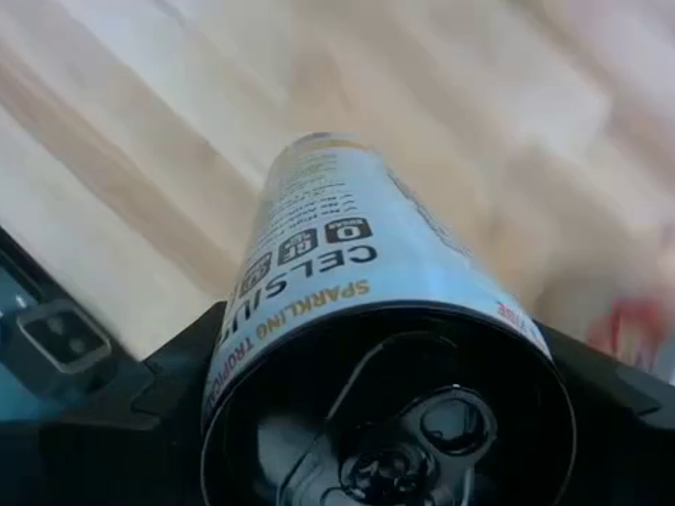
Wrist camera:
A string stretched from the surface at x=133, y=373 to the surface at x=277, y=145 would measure 229 millimeters.
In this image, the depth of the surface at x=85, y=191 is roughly 301 millimeters.
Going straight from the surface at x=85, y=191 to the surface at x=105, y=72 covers 77 millimeters.
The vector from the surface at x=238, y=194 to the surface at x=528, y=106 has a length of 178 millimeters.
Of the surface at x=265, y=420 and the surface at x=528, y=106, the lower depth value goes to the surface at x=265, y=420.
